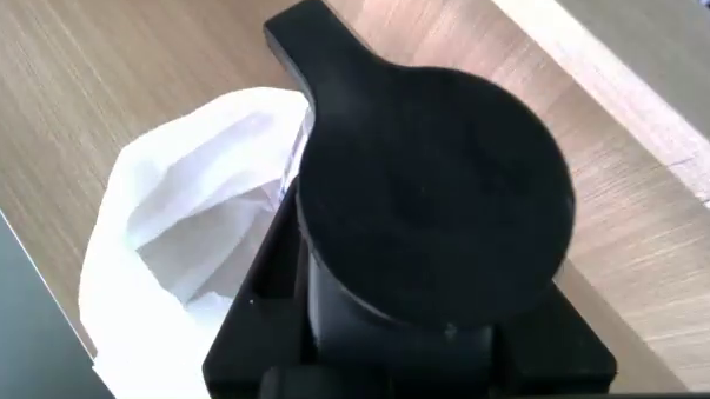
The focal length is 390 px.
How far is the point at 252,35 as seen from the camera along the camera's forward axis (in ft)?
1.644

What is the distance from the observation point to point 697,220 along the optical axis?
0.343 metres

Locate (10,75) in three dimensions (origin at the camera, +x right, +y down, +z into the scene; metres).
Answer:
(-0.331, -0.119, 0.354)

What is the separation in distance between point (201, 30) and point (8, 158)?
10.15 inches

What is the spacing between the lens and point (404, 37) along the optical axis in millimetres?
484

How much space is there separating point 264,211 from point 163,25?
0.908ft

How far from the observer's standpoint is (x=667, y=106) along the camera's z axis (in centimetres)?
18.5

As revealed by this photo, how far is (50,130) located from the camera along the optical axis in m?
0.345

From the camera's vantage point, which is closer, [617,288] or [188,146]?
[188,146]

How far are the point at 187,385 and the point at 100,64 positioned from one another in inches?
13.51

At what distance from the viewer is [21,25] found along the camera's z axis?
0.381m

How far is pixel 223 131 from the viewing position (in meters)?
0.333

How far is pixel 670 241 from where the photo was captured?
0.369 m

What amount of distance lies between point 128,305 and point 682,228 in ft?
1.525

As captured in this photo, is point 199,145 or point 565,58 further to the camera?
point 199,145

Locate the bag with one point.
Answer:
(181, 235)

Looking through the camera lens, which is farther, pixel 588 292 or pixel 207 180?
pixel 588 292

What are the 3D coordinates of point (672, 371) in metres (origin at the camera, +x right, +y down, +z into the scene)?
(0.354, 0.192, 0.430)
